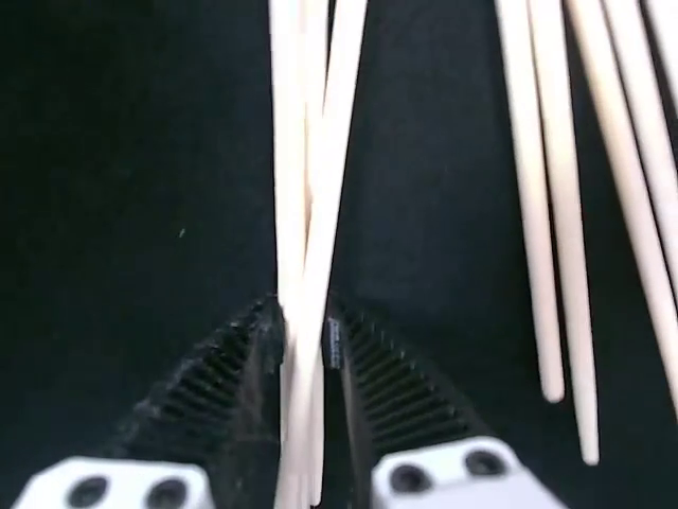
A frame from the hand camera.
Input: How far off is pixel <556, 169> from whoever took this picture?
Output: Approx. 11.7 cm
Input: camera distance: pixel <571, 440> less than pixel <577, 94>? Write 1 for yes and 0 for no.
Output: 0
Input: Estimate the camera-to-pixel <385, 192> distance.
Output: Approx. 11.8 cm
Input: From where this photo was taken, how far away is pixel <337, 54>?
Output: Approx. 10.5 cm
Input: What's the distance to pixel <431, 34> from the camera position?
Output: Approx. 10.6 cm
